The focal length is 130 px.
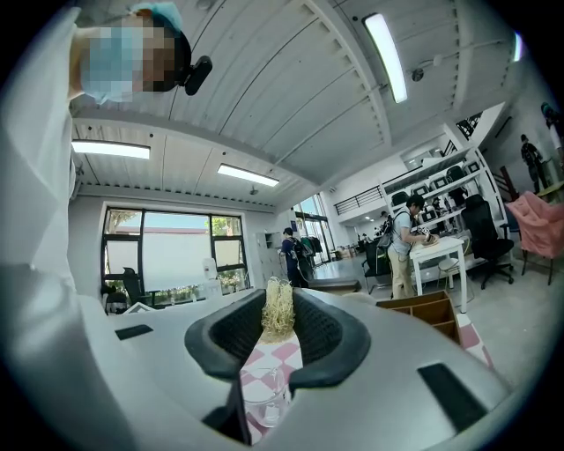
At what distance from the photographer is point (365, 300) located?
1.979ft

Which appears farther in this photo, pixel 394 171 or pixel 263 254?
pixel 394 171

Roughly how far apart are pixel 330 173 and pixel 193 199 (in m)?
3.572

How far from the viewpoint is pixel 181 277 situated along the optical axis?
254.1 cm

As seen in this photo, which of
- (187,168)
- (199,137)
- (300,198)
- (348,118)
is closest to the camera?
(199,137)

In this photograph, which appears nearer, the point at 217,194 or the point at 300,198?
the point at 217,194

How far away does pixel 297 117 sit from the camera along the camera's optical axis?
1638mm

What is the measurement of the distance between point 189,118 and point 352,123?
2.515 m

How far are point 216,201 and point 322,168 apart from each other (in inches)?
112.57

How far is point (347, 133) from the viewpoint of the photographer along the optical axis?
6.605 feet

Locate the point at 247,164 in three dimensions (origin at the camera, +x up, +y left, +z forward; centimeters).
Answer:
(116.4, 64.8, 243.1)

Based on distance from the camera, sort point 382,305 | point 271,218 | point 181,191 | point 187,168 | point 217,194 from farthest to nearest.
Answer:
point 271,218, point 217,194, point 181,191, point 187,168, point 382,305

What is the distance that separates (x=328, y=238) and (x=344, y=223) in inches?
38.71

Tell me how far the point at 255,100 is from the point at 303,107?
0.653 meters

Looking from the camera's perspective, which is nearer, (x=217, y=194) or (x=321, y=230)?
(x=217, y=194)

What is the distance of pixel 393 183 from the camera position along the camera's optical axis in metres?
1.844

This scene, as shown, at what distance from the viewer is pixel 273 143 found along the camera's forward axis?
81.27 inches

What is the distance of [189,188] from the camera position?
269.4cm

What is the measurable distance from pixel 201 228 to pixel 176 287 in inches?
62.54

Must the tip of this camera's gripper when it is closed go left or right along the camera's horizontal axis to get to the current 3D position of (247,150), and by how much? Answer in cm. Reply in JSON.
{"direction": "left", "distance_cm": 52.9}

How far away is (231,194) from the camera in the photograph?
11.154ft

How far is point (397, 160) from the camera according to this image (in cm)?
501.9

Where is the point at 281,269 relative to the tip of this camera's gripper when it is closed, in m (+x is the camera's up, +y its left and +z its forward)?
(-1.211, -0.039, 3.486)

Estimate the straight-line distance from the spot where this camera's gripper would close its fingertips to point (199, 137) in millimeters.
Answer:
2061

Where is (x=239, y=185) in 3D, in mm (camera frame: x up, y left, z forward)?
(928, 992, 3067)

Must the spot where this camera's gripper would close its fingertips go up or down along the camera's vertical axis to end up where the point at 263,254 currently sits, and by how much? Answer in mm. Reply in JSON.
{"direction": "down", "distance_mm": 736}

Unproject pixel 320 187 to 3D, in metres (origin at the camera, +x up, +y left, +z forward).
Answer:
(0.991, -1.077, 3.441)
